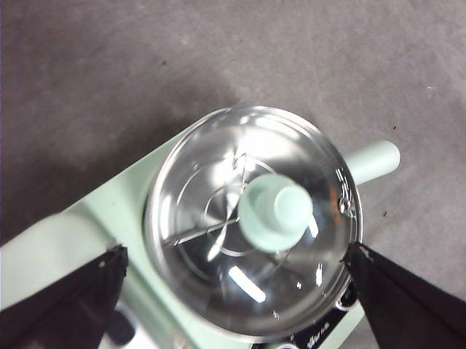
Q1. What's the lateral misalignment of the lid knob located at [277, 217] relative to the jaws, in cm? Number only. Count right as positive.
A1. 2.1

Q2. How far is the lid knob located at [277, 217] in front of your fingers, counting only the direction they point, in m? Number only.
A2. 0.063

